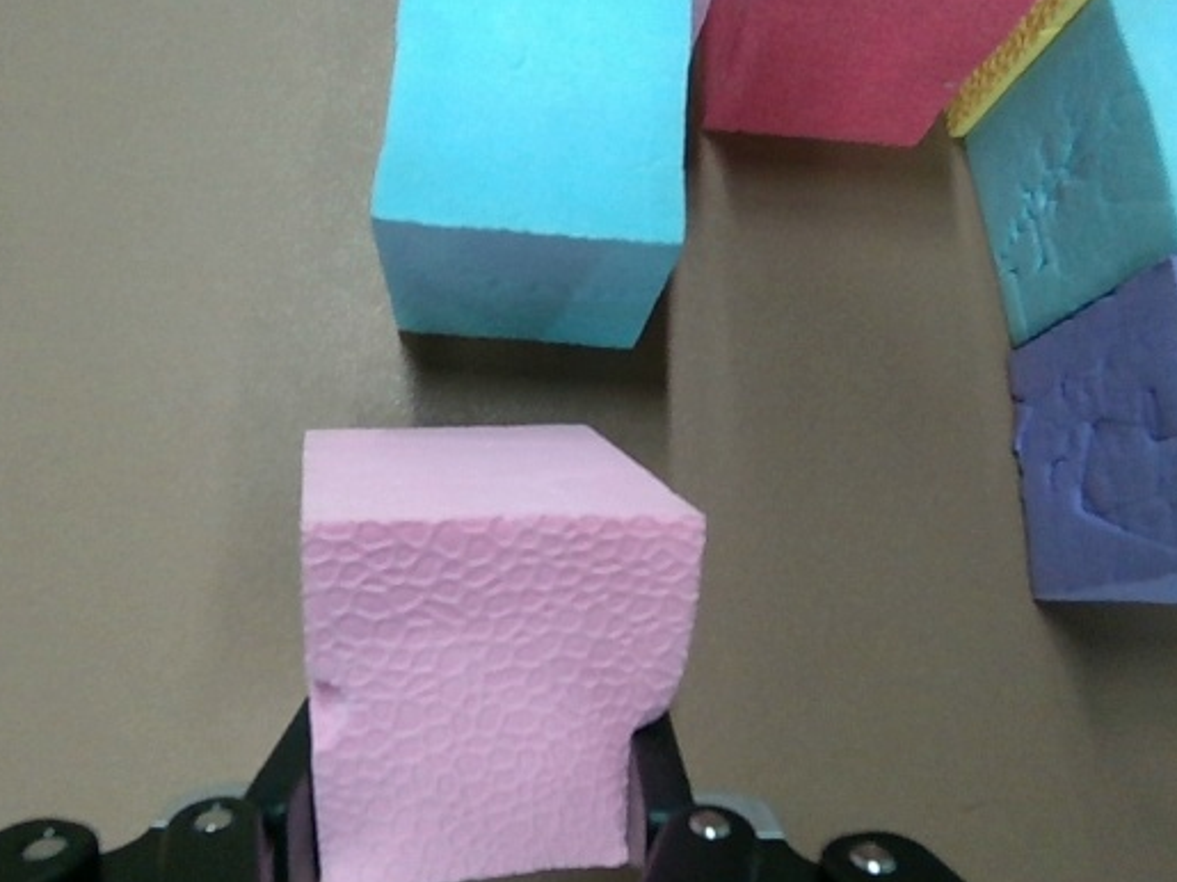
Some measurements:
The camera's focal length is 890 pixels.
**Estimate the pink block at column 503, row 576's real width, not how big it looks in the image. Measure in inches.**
2.2 in.

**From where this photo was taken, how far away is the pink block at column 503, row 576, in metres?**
0.128 m.

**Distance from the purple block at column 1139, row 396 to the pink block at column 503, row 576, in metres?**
0.141 m.

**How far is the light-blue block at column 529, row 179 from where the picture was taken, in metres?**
0.165 m.

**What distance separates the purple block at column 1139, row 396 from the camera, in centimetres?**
18.0 cm.

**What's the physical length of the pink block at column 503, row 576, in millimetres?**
81 mm.

